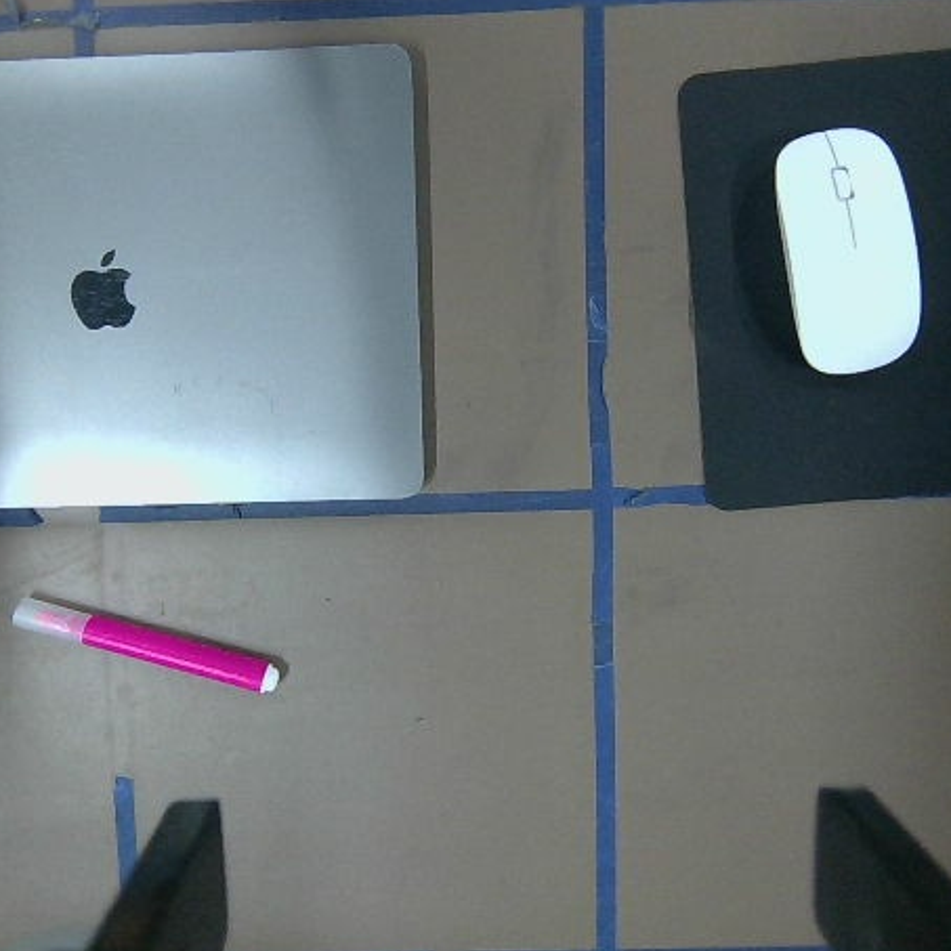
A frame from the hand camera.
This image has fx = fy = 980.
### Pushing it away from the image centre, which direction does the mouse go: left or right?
right

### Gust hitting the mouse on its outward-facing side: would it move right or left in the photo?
left

